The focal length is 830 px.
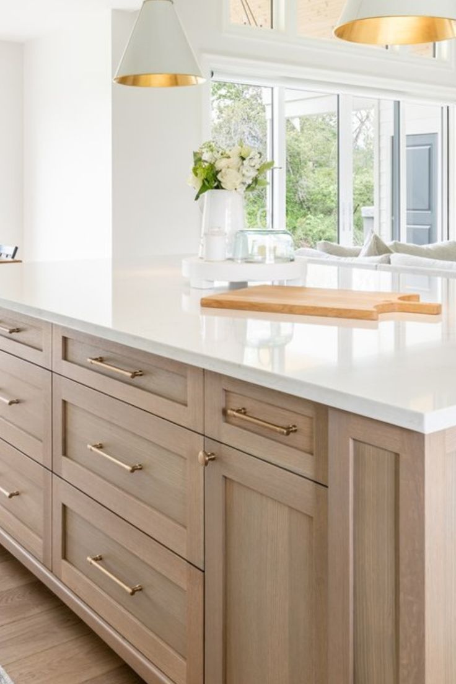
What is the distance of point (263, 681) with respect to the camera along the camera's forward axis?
1512mm

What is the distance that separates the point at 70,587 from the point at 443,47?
24.8ft

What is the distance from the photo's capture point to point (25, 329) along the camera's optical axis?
7.89 feet

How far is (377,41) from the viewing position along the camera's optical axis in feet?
7.23

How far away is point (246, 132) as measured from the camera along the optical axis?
702 cm

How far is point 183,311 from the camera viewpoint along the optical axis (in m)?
2.12

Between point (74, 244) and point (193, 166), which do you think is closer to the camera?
point (193, 166)

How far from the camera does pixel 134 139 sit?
6.23 m

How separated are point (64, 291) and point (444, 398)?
162cm

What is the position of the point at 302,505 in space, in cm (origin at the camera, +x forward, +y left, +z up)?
(138, -12, -27)

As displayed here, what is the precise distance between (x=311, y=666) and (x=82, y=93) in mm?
5783

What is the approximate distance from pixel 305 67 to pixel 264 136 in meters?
0.66

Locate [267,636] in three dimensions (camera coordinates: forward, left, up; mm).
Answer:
(1490, -71, -529)

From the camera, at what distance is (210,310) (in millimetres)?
2137

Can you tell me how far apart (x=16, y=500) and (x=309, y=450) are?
4.77ft

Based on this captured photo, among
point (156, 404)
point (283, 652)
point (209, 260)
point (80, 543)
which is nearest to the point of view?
point (283, 652)

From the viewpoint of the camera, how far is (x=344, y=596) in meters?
1.29

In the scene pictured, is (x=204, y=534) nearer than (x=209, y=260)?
Yes

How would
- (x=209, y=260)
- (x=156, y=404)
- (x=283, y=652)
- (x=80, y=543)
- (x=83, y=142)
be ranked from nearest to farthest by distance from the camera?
1. (x=283, y=652)
2. (x=156, y=404)
3. (x=80, y=543)
4. (x=209, y=260)
5. (x=83, y=142)

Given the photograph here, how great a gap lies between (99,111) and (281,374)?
5311mm

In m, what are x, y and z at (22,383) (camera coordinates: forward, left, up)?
(2.46, 0.61, -0.12)

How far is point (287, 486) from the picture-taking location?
1413 millimetres

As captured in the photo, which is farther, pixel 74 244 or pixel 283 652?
pixel 74 244
